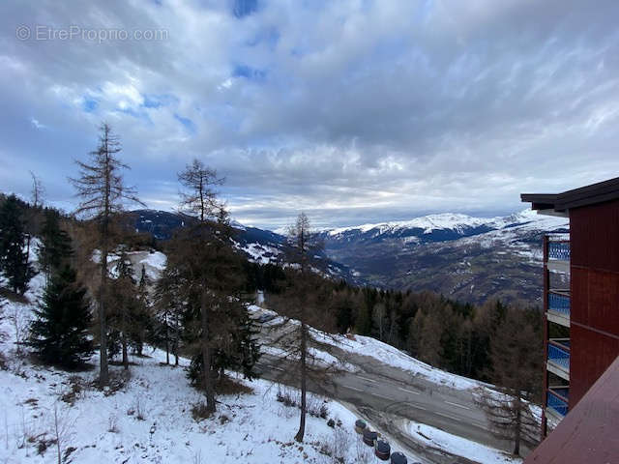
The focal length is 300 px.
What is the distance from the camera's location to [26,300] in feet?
93.2

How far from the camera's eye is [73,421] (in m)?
11.0

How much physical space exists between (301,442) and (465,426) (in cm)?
1729

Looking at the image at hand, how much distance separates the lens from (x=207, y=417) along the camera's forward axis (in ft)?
50.0

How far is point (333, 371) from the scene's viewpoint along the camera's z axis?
15562 millimetres

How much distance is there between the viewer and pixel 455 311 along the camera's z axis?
177 feet

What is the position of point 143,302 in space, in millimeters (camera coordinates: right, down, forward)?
(-11553, 4884, 20750)

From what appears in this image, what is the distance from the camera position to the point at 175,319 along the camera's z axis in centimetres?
2378

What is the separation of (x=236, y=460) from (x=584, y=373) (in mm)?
12781

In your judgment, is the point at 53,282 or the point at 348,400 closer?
the point at 53,282

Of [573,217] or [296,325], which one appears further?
[296,325]

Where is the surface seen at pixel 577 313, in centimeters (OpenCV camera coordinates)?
(801, 244, 889)

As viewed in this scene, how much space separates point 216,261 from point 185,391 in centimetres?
927

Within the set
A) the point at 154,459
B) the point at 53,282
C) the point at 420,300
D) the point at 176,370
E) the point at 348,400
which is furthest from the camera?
the point at 420,300

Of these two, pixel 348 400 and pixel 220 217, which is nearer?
pixel 220 217

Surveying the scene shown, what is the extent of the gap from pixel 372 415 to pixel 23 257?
3553 centimetres

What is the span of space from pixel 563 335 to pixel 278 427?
28191 mm

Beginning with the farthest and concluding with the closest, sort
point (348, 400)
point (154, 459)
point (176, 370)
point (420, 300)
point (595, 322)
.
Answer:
point (420, 300) → point (348, 400) → point (176, 370) → point (154, 459) → point (595, 322)

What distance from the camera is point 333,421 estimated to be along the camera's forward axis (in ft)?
60.3

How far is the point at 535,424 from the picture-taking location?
1942 cm

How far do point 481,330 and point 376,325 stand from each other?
17440 millimetres

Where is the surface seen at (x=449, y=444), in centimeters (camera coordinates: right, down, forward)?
(968, 1470, 2062)

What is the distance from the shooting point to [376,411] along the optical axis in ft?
82.8
